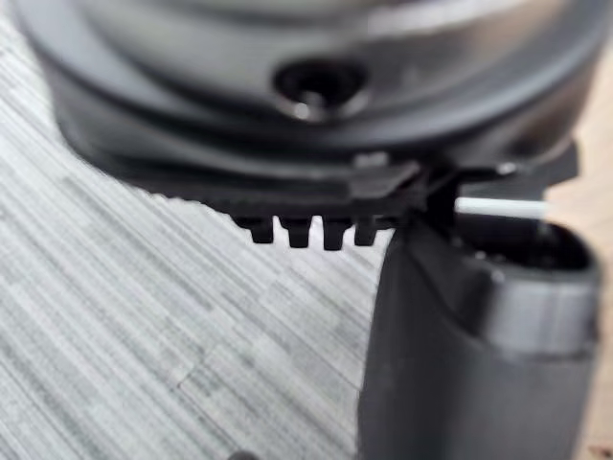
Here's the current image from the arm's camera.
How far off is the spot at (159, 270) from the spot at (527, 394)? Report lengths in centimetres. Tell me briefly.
58.6 cm
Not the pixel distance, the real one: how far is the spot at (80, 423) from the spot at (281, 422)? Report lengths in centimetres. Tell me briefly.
The distance is about 28.8 cm.
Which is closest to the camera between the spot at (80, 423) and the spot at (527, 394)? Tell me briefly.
That would be the spot at (527, 394).
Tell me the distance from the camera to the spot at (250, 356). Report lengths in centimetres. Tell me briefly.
I'd say 50.3 cm.
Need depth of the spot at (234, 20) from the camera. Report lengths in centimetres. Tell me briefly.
Approximately 3.6 cm.
